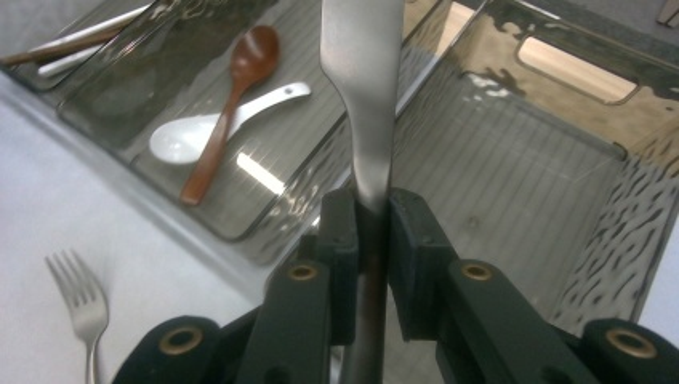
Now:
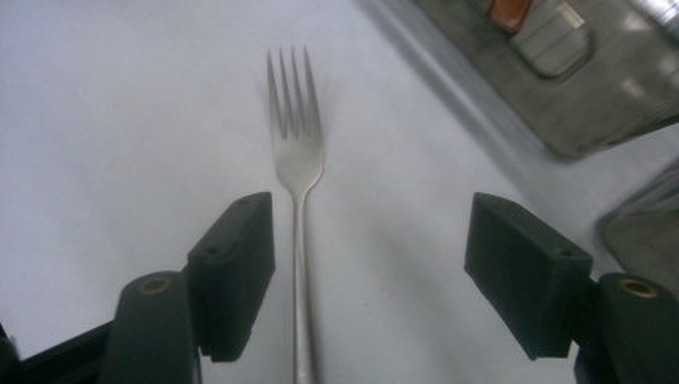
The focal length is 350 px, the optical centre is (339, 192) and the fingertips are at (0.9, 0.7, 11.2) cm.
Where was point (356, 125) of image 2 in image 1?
[127, 282]
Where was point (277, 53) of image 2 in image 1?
[53, 256]
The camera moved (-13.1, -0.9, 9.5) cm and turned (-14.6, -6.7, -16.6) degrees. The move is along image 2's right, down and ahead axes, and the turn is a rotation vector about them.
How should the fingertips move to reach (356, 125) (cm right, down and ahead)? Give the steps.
In image 1: (127, 282)
Lens distortion: small
Corrected for the turn = (127, 282) rotated by (14.6, 6.7, 16.6) degrees = (178, 136)
Shift in x = 178 - 356 = -178 px
Pixels from centre = 178 - 339 = -161 px
Depth = (focal length · move right - pixels from centre · move ahead) / shift = (350 · (-13.1) - (-161) · 9.5) / (-178) = (-4585 - (-1529.5)) / (-178) = -3055.5 / (-178) = 17.2 cm
Right of the camera = (x - centre x) · depth / focal length = (356 - 339) · 17.2 / 350 = 0.8 cm
Down from the camera = (y - centre y) · depth / focal length = (125 - 192) · 17.2 / 350 = -3.3 cm
Offset = (right, down, depth) - fingertips = (0.8, -3.3, 17.2) - (0.9, 0.7, 11.2) = (-0.1, -4.0, 6.0) cm
Between the fingers? no
